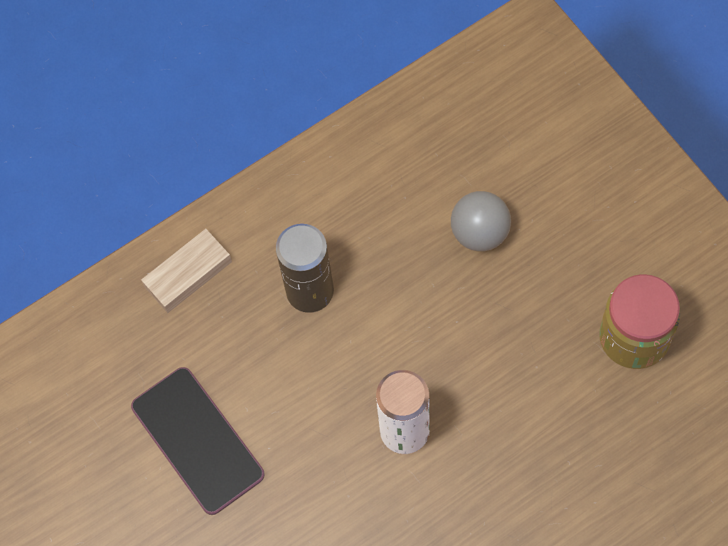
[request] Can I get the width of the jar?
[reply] 0.07 m
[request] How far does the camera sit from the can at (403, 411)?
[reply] 1.62 m
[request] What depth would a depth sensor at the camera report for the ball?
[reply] 1.77 m
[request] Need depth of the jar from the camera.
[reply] 1.68 m
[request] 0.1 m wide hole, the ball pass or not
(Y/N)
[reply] Y
